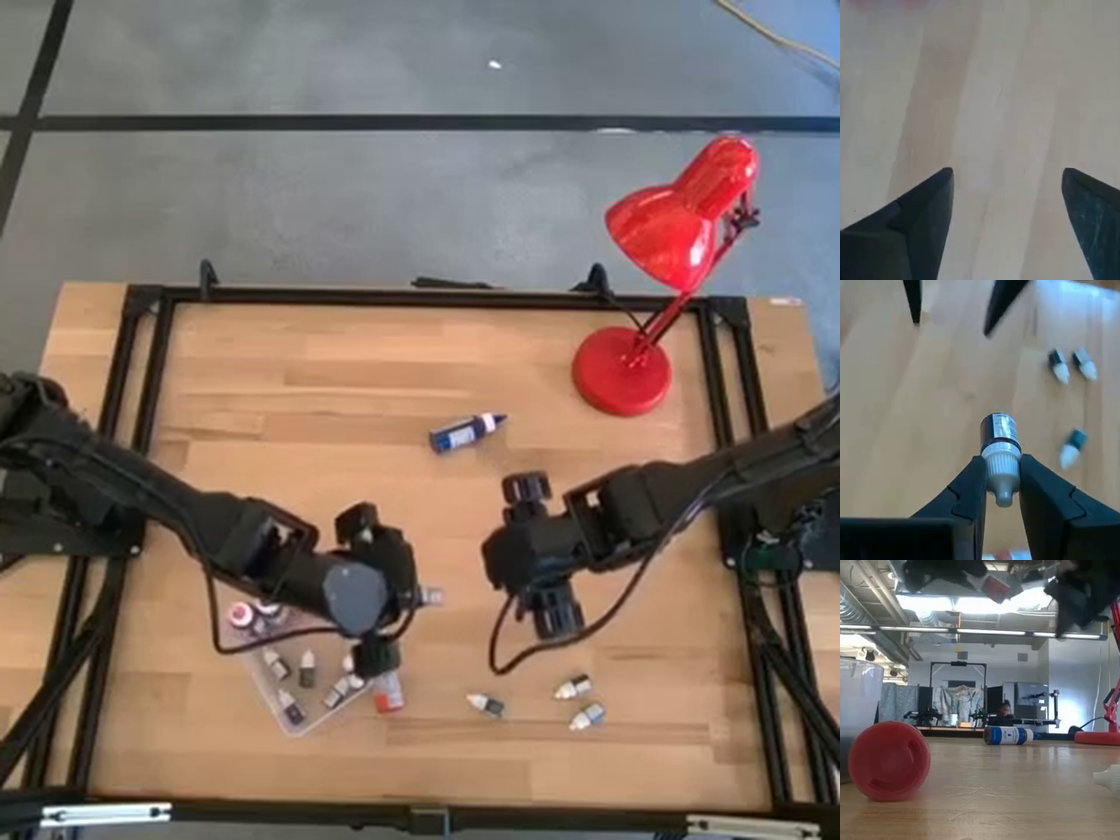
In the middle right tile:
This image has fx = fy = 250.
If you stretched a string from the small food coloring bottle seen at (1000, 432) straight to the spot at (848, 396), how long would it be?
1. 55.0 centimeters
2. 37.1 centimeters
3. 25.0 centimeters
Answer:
3
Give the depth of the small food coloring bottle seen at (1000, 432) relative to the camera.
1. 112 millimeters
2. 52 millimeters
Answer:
1
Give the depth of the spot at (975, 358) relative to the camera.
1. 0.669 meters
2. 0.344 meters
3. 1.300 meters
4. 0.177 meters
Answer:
2
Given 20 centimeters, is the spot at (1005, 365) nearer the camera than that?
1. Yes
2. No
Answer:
2
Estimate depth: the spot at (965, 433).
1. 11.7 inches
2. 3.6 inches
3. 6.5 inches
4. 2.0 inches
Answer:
1
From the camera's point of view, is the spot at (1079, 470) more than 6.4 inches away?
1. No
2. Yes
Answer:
2
